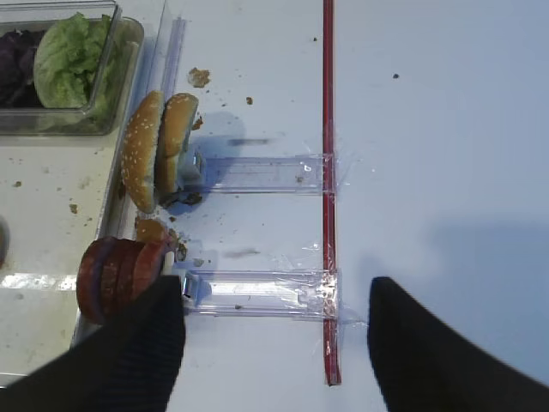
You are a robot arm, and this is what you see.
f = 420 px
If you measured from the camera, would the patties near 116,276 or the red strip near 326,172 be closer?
the patties
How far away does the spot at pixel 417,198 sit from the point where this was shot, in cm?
The spot at pixel 417,198 sits about 36 cm away.
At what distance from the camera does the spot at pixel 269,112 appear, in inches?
Around 16 in.
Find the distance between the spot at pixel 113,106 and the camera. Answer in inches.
Somewhere near 16 in.
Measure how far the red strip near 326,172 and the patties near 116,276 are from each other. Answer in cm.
Just about 20 cm.
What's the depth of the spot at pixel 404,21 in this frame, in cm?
It's about 45 cm away.
